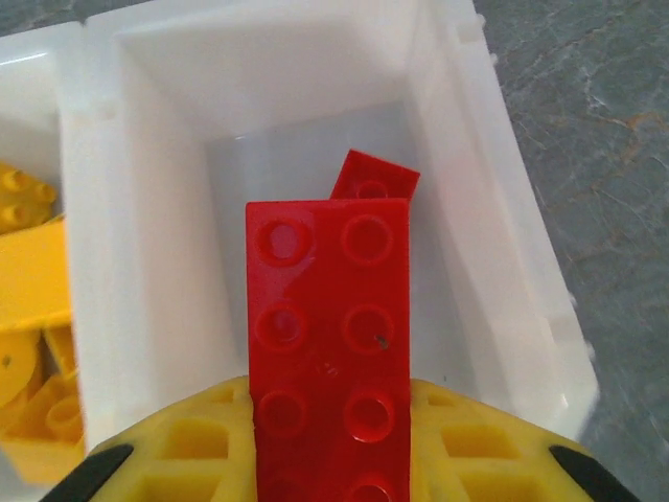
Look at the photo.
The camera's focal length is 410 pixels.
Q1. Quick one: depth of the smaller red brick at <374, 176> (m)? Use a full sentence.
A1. Measured from the camera, the smaller red brick at <374, 176> is 0.17m away.

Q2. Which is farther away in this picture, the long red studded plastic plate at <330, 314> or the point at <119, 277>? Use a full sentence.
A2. Between the long red studded plastic plate at <330, 314> and the point at <119, 277>, the more distant from the lens is the point at <119, 277>.

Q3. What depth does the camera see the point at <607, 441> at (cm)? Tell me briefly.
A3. The point at <607, 441> sits 17cm from the camera.

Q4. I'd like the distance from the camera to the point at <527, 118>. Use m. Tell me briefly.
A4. The camera is separated from the point at <527, 118> by 0.20m.

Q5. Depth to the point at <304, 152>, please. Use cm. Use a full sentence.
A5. The distance between the lens and the point at <304, 152> is 20cm.

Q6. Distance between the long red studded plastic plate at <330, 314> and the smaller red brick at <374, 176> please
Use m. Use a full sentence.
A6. The distance of the long red studded plastic plate at <330, 314> from the smaller red brick at <374, 176> is about 0.11m.

